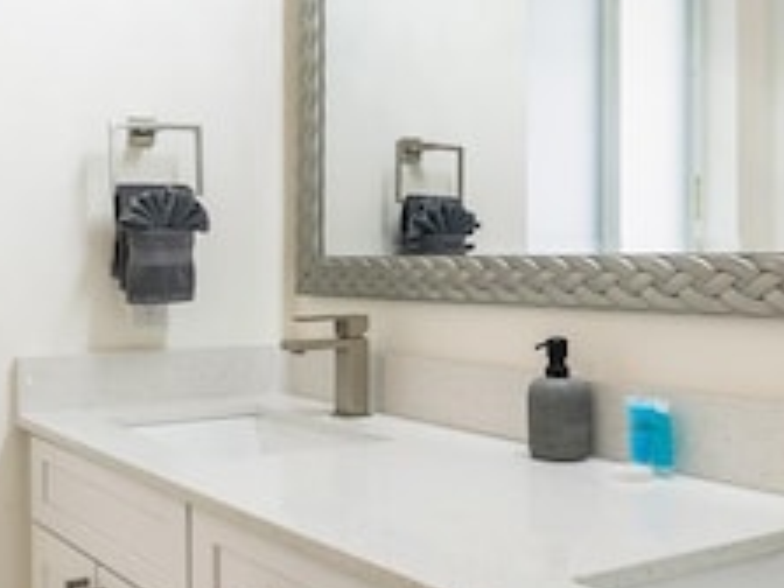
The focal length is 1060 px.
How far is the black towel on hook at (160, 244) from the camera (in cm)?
193.9
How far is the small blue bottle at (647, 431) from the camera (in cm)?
138.4
